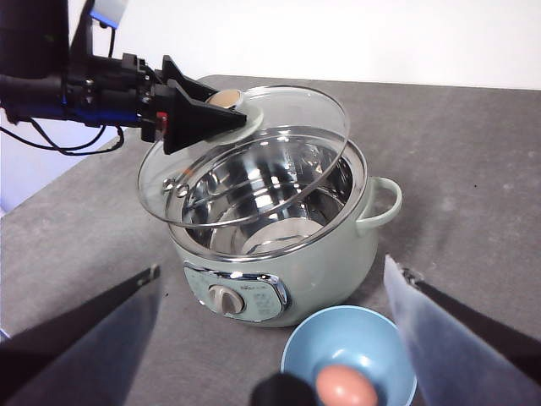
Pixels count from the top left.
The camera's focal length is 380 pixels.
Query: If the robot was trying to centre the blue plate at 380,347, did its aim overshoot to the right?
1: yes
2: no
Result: 2
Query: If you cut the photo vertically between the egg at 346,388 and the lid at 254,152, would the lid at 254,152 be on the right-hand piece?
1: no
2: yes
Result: 1
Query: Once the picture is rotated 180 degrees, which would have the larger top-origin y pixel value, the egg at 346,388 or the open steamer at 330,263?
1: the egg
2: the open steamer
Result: 2
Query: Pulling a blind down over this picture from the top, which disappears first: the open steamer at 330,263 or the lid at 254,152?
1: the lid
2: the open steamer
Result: 1
